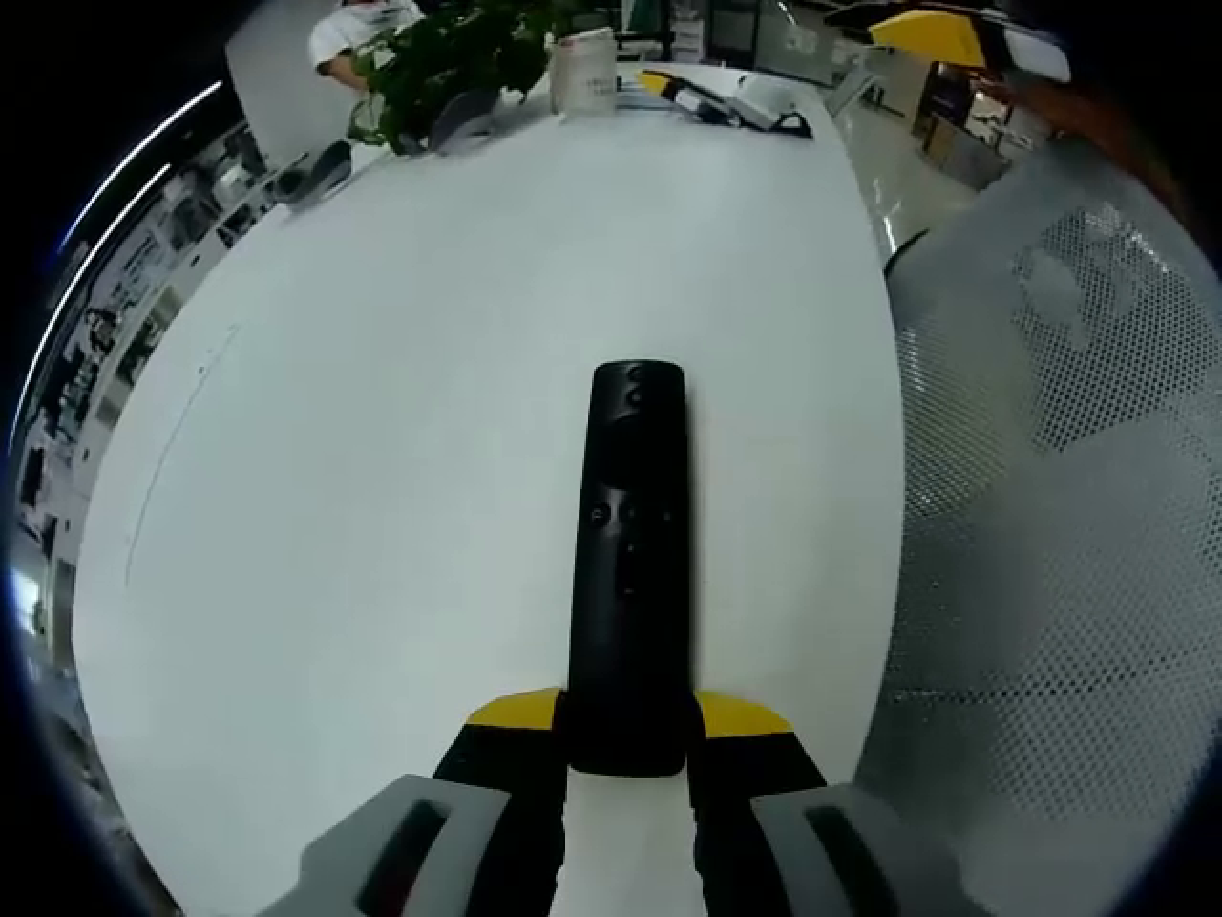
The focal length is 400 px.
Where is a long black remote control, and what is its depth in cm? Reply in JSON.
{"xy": [625, 707], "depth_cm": 10.1}
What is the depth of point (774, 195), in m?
0.244
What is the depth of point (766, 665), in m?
0.124
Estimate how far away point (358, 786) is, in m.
0.103
